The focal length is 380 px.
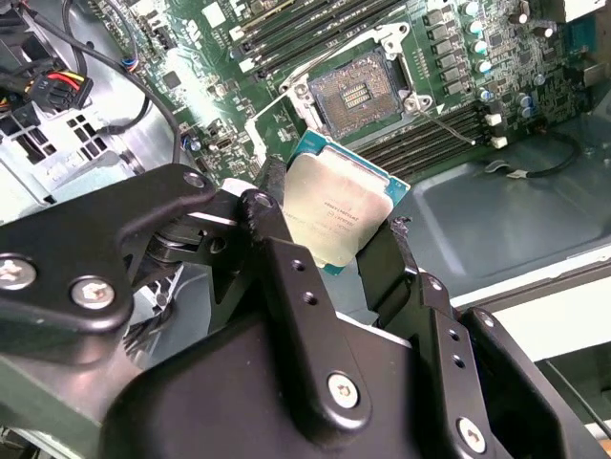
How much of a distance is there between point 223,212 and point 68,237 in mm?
46

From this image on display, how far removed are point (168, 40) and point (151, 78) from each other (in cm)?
3.2

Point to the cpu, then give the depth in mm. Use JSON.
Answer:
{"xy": [333, 211], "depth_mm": 146}

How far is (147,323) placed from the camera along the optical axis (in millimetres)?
313

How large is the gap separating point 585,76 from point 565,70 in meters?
0.021

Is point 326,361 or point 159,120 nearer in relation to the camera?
point 326,361

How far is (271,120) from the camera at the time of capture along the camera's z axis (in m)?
0.302

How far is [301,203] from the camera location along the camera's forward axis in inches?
5.68

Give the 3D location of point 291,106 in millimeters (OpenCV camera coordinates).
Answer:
(-10, -94, 296)

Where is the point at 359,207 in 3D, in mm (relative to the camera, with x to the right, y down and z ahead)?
(21, -8, 144)

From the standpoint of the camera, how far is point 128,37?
0.887ft

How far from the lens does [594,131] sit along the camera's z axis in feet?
0.825

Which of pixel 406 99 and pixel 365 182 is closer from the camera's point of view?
pixel 365 182

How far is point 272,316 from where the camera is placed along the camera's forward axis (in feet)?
0.252

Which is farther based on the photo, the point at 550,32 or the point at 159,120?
the point at 159,120

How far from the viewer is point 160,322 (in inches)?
12.92

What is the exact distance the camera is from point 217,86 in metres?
0.287
